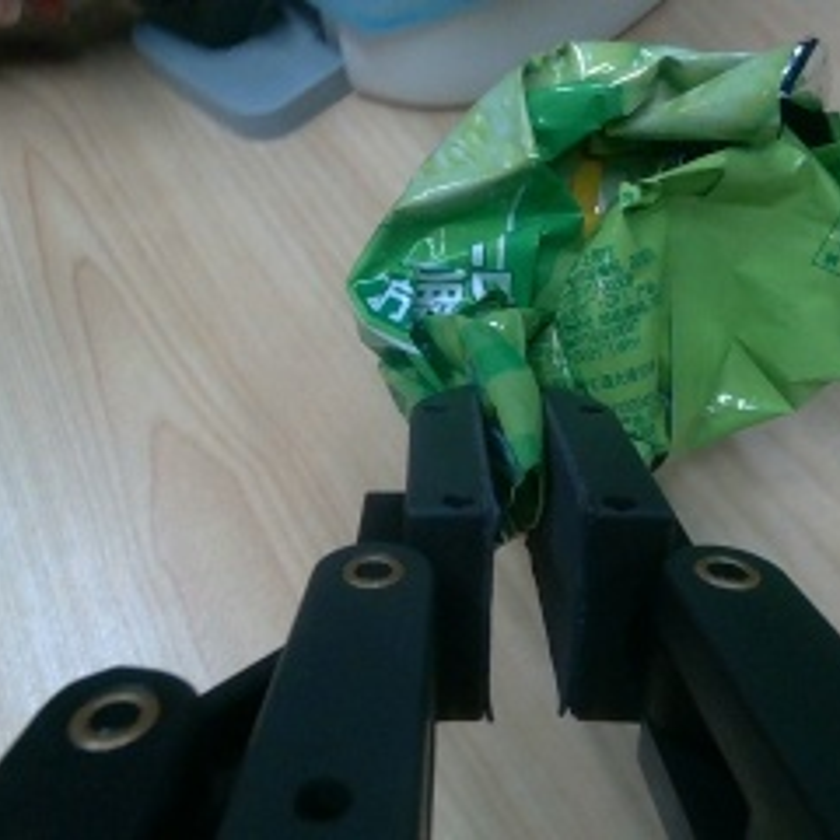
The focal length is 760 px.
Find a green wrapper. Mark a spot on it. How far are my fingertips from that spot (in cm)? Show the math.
Where the fingertips would meet: at (489, 463), depth ≈ 11.2 cm
Green wrapper: at (684, 246), depth ≈ 12.1 cm
Forward = object depth − fingertip depth = 12.1 − 11.2 = 0.9 cm
Right of the fingertips ≈ 3.2 cm
Down from the fingertips ≈ -3.4 cm
Straight-line distance = √(forward² + right² + down²) = √(0.9² + 3.2² + (-3.4)²) = 4.8 cm
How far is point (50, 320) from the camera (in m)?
0.196
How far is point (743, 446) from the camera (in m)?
0.175
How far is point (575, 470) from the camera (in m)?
0.084
